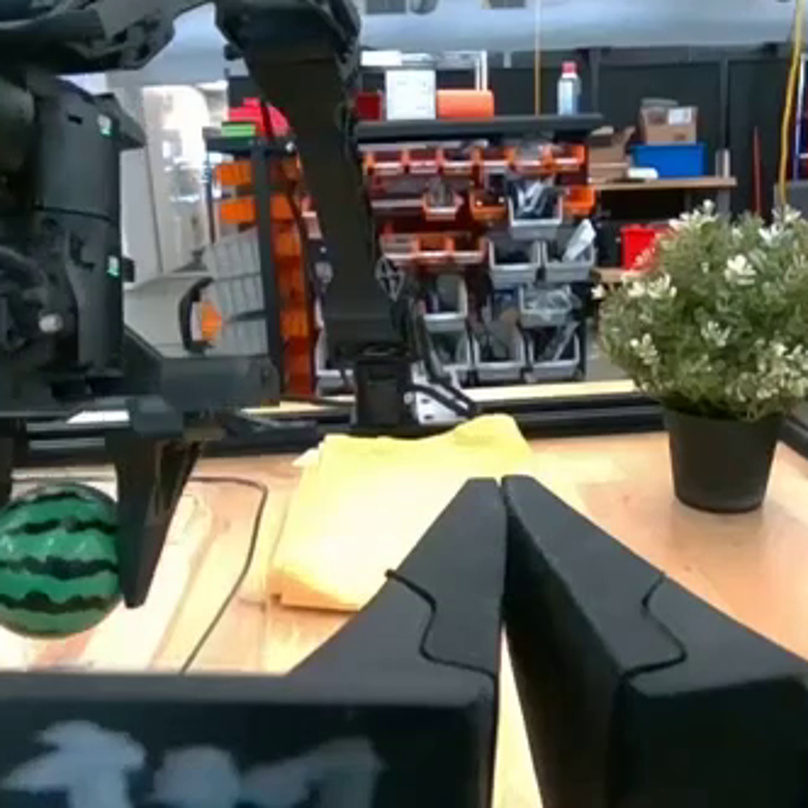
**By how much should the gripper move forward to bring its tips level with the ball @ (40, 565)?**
Around 0.158 metres.

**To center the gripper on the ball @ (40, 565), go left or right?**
Left.

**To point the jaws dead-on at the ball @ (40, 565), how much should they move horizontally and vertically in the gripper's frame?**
Left 0.155 metres / down 0.118 metres.

